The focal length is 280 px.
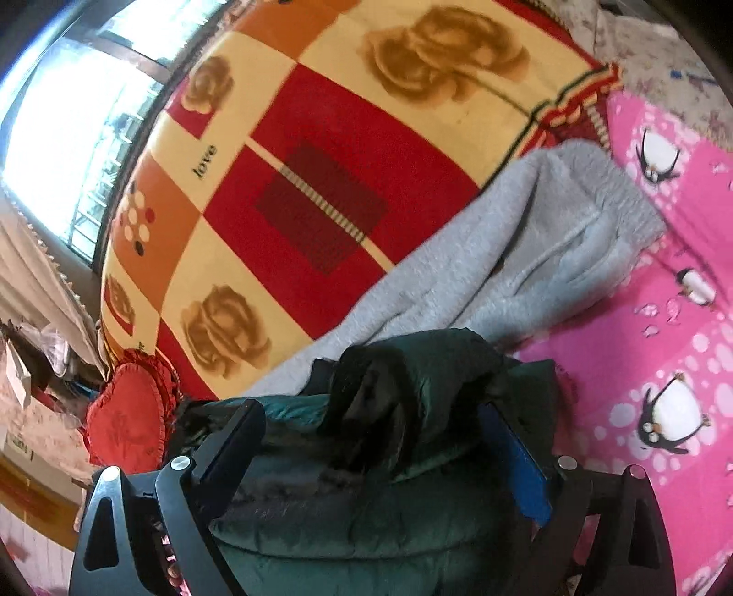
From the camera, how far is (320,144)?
0.281 meters

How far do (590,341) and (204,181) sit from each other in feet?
1.633

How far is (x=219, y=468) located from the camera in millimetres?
75

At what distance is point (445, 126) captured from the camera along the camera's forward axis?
238 millimetres

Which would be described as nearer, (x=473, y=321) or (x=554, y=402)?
(x=554, y=402)

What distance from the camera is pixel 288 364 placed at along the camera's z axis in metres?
0.385

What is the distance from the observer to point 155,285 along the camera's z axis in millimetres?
434

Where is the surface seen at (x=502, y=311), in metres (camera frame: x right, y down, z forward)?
(0.108, -0.011, 0.212)

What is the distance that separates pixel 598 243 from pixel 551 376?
0.380 ft

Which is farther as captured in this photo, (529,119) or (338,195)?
(338,195)

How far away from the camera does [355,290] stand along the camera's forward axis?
1.112 ft

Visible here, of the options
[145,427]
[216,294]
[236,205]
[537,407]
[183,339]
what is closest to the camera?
[537,407]

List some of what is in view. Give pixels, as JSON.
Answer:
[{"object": "red frilled heart cushion", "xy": [128, 417]}, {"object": "window", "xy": [69, 129]}, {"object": "jacket", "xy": [412, 459]}]

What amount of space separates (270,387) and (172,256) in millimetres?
289

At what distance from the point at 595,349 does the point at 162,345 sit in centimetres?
73.6

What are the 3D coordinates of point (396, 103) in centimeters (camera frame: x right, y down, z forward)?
(3.0, -24.5, 24.1)

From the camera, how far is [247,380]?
442mm

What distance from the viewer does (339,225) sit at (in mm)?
316
